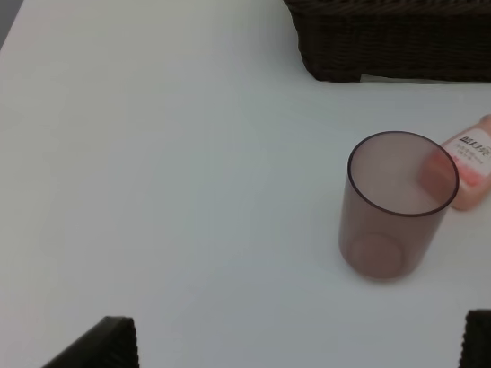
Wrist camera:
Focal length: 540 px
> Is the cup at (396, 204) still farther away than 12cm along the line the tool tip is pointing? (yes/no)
yes
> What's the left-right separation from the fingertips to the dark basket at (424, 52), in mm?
Approximately 123mm to the right.
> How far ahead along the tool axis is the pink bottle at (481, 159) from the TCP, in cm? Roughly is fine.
30cm ahead.
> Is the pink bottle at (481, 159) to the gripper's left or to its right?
Should be right.
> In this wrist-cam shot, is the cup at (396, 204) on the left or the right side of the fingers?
Easy: right.
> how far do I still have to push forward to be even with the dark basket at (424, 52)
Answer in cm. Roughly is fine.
40cm or so.
